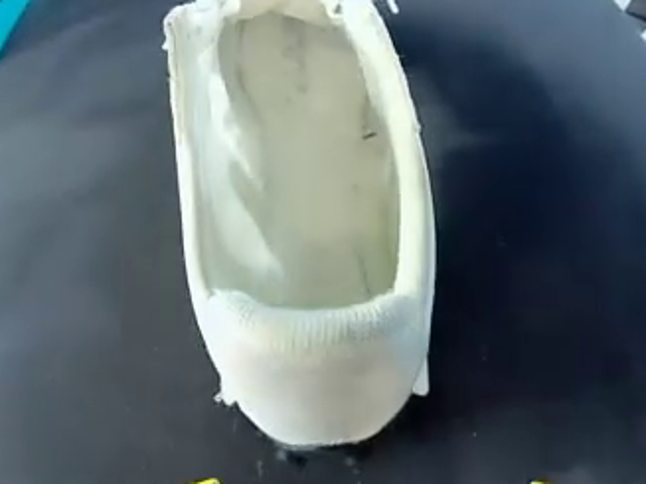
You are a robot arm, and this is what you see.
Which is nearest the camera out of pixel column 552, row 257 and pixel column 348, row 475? pixel column 348, row 475
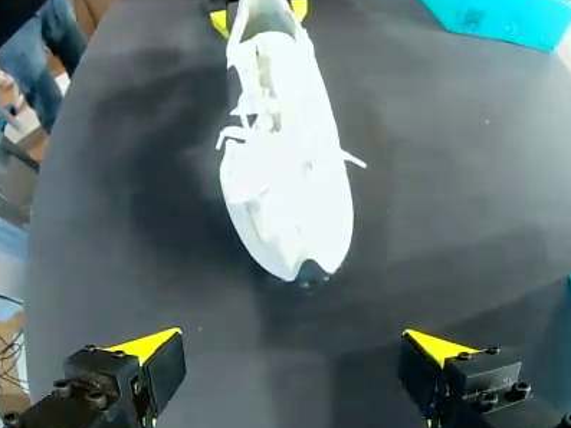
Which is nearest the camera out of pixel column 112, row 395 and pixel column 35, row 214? pixel column 112, row 395
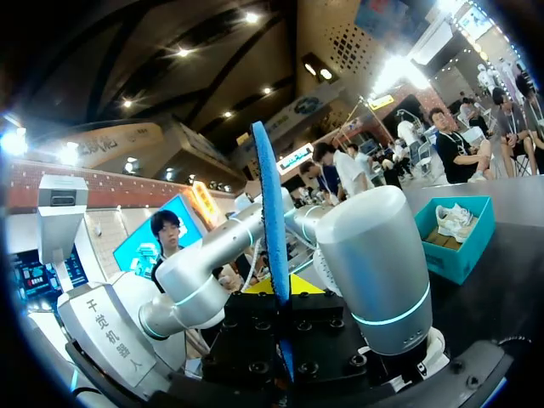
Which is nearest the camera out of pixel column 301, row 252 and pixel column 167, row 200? pixel column 301, row 252
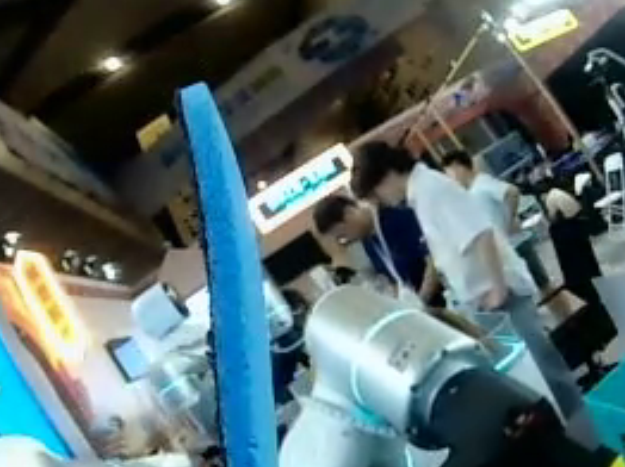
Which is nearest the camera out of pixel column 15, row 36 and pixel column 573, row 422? pixel column 573, row 422
